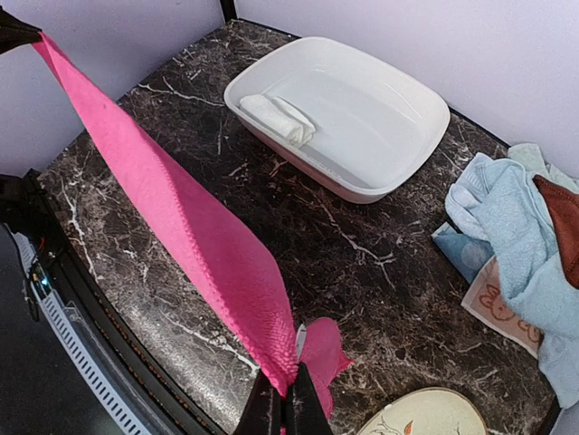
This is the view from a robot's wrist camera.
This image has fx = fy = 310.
How far away from the viewer does the patterned beige towel at pixel (497, 307) sit, in inches? Roughly is fine. Answer in a sentence. The patterned beige towel at pixel (497, 307) sits 15 inches from the camera.
In terms of depth, which comes first from the camera: the light blue towel at pixel (507, 218) or the surface at (451, 50)? Answer in a sentence. When the light blue towel at pixel (507, 218) and the surface at (451, 50) are compared by distance to the camera, the closer is the light blue towel at pixel (507, 218).
Compare the depth of the surface at (164, 360) and the rolled cream-white towel at pixel (279, 117); which is closer to the camera? Answer in a sentence. Of the surface at (164, 360) and the rolled cream-white towel at pixel (279, 117), nearest the camera position is the surface at (164, 360).
